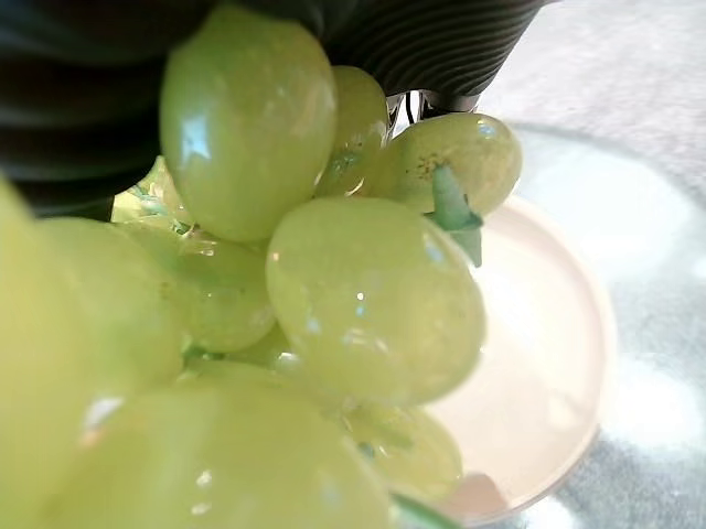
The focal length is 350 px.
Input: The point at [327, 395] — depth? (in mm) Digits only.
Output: 65
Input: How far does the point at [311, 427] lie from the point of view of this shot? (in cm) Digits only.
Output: 6.2
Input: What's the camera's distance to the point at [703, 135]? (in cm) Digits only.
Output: 53.6
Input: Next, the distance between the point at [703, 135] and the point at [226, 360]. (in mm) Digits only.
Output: 796
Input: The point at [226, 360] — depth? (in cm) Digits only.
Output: 6.4
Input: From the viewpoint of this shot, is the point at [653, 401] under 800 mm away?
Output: Yes.
